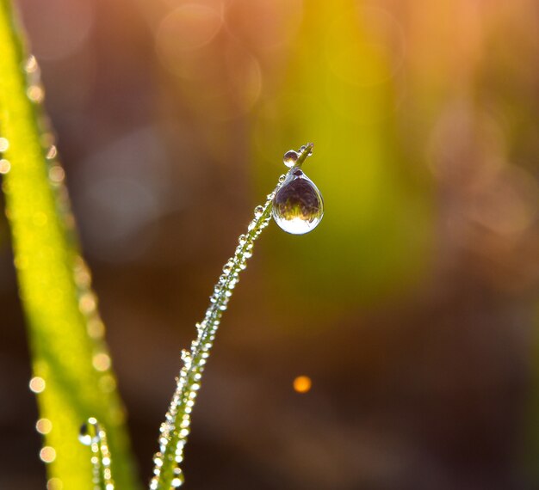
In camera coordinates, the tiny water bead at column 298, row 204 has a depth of 5.2 centimeters.
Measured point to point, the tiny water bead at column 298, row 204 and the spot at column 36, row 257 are 2.0 centimeters apart.
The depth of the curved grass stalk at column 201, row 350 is 5.1 centimeters.
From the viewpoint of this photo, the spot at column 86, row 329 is 6.3 centimeters away.
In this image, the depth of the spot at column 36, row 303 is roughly 6.2 centimeters.
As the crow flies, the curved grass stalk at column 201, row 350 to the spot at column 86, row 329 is 1.4 centimeters.
